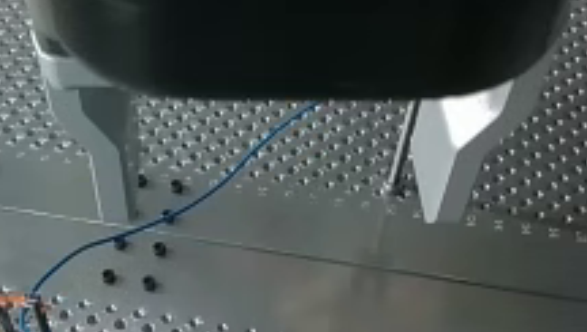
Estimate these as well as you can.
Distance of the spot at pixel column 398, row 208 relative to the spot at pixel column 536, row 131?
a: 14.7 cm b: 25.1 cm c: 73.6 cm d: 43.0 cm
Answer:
a
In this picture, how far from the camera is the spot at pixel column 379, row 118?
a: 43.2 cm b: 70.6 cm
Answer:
b
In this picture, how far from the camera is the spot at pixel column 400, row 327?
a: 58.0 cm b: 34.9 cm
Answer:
a
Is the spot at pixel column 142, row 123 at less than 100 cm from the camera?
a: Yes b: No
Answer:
a
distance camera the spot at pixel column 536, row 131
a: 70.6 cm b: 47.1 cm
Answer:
a
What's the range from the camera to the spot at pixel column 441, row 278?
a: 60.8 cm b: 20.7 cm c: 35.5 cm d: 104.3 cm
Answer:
a
